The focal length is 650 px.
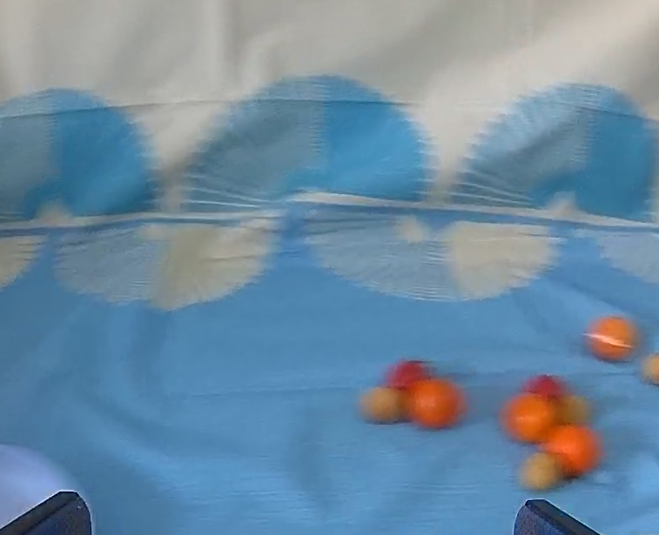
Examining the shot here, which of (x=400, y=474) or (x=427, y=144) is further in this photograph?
(x=427, y=144)

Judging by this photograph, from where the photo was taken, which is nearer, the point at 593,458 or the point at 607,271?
the point at 593,458

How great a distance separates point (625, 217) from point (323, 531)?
53.8 cm

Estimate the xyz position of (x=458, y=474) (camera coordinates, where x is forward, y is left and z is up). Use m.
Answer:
(0.423, -0.089, -0.139)

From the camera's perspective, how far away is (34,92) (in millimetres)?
668

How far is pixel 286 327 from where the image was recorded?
576mm

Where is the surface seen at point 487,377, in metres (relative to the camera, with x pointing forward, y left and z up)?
(0.508, -0.128, -0.087)

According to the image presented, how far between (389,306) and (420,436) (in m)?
0.165

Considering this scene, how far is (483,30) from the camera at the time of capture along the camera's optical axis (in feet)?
2.215

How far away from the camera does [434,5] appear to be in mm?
665

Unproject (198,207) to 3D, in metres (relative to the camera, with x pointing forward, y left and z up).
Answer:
(0.718, 0.146, 0.069)

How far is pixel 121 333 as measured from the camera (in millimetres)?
566

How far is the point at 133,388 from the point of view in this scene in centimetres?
50.5

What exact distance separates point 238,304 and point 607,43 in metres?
0.493

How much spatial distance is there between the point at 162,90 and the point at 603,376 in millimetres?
528

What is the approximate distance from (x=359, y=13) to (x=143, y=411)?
1.514ft

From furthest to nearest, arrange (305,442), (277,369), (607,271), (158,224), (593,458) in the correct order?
(158,224) > (607,271) > (277,369) > (305,442) > (593,458)

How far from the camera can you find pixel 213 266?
658mm

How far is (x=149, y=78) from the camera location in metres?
0.677

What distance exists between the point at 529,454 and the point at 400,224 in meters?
0.319

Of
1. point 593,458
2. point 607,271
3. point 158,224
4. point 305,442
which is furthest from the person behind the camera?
point 158,224

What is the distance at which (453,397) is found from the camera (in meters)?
0.459
